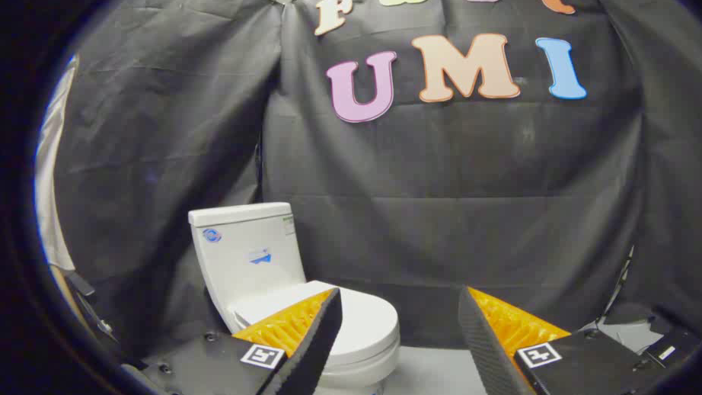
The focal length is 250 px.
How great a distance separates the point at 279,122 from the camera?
1.016 metres

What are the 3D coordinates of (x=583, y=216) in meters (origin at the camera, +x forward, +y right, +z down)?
(0.558, 0.757, 0.079)

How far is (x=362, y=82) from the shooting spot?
84.1cm

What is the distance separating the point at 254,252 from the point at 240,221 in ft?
0.351

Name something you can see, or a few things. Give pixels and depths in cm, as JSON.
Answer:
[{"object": "pale floor", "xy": [432, 377], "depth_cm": 58.7}, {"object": "toilet", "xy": [295, 292], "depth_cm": 71.5}]

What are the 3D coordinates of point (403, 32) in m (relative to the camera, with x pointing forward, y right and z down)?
(0.733, 0.153, -0.715)

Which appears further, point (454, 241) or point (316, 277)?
point (316, 277)

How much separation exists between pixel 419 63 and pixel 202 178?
0.918 metres

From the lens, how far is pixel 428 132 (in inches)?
30.23

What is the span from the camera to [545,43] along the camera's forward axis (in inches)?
19.94

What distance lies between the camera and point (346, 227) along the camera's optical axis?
0.954 metres

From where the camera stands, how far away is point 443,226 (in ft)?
2.583

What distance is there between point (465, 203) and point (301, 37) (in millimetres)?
1131

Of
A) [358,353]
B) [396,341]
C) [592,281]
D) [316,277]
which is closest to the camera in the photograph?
[358,353]

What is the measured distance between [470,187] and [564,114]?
0.449 metres

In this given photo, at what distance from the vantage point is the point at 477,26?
60.7cm

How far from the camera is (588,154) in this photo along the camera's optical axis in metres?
0.526

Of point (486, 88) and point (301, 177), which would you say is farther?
point (301, 177)
